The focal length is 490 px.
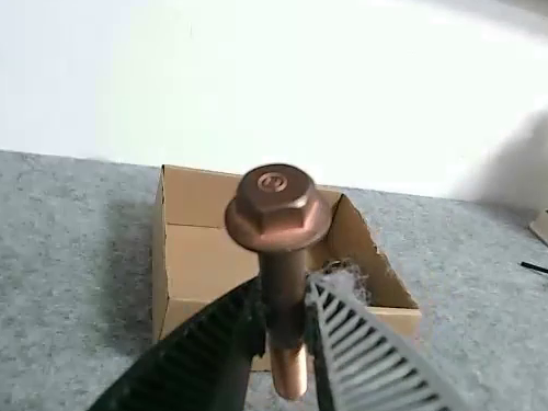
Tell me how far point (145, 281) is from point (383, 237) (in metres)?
0.23

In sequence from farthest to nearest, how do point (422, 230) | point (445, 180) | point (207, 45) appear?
point (445, 180) → point (422, 230) → point (207, 45)

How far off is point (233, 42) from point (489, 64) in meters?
0.27

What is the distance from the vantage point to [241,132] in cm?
47.6

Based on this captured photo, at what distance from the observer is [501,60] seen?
51.5cm

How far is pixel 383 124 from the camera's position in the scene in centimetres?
51.5

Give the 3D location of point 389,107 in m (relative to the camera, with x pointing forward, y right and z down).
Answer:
(0.507, 0.119, -0.100)

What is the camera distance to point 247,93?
0.46 m

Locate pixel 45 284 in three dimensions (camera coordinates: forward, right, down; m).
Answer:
(0.299, -0.135, 0.047)

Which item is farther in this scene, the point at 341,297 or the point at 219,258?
the point at 219,258

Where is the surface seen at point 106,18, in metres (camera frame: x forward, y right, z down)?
(0.395, -0.130, -0.146)

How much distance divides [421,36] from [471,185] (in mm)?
208

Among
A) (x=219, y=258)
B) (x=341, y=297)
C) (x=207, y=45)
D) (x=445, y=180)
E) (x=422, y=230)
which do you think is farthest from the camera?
(x=445, y=180)

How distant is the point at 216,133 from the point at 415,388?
1.334 feet

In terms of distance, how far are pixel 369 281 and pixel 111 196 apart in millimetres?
215

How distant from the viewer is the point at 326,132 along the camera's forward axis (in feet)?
1.65

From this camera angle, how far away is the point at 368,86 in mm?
488

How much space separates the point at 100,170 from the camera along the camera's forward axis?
435mm

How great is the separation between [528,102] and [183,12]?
1.280 feet

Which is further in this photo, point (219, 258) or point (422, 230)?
point (422, 230)

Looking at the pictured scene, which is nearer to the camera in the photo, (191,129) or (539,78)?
(191,129)

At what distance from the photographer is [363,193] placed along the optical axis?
0.54 metres

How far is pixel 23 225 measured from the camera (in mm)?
342
